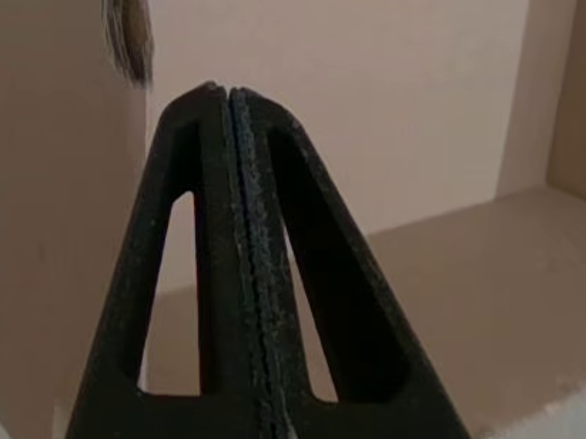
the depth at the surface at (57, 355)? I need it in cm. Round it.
24
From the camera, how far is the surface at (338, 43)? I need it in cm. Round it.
33
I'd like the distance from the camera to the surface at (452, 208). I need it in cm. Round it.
42
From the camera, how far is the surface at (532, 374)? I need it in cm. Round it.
33
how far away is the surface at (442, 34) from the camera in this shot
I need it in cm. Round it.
37
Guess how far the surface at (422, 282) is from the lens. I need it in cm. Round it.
37
